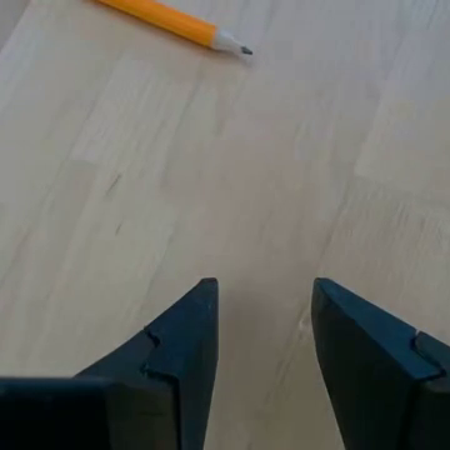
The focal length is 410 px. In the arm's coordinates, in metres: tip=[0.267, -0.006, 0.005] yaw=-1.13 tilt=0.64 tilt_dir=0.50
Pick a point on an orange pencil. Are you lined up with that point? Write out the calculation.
Orange pencil: pixel (196, 30)
Spot straight below the gripper: (254, 306)
Gap right in the picture ≈ -0.018 m
Gap up in the picture ≈ 0.098 m
Picture right, in the arm's axes = (cos(yaw), sin(yaw)) = (cos(-1.13), sin(-1.13)) = (0.427, -0.904)
Picture up, in the arm's axes = (-sin(yaw), cos(yaw)) = (0.904, 0.427)
Move = gap right · picture right + gap up · picture up = -0.018 · (0.427, -0.904) + 0.098 · (0.904, 0.427) = (0.081, 0.058) m
Target = tip + move = (0.267, -0.006) + (0.081, 0.058) = (0.348, 0.052) m
Distance to move = √(0.081² + 0.058²) = 0.100 m
Lined up (within 0.02 m)? 0.100 ≥ 0.02, so no
